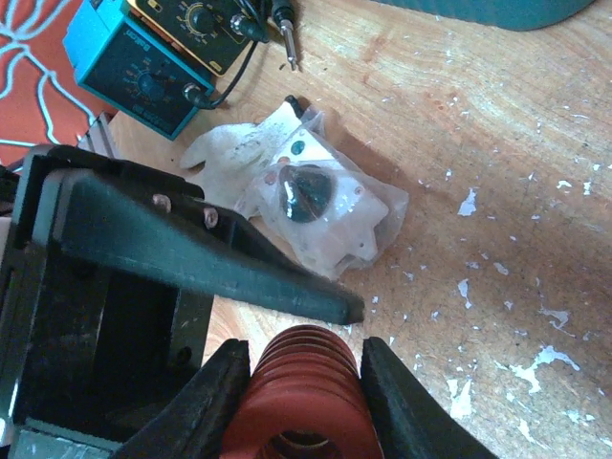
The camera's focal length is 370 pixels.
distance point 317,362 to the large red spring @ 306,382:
0.9cm
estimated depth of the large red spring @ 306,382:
7.6cm
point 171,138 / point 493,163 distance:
35.0cm
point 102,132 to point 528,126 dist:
56.1cm
